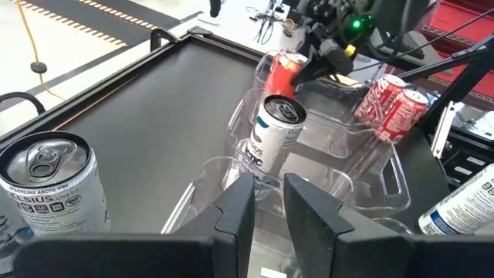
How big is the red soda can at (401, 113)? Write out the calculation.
Actual size ≈ 12.4 cm
Edge pixels: (381, 138), (419, 94)
Size in pixels = √((419 - 381)² + (138 - 94)²) = 58 px
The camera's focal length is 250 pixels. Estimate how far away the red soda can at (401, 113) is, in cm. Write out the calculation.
Depth = focal length × actual size / size in pixels = 250 × 12.4 / 58 = 53.4 cm
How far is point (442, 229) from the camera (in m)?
0.396
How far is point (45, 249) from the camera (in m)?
0.035
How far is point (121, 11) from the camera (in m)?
3.113
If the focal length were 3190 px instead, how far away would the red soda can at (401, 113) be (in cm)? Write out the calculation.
Depth = focal length × actual size / size in pixels = 3190 × 12.4 / 58 = 682.0 cm
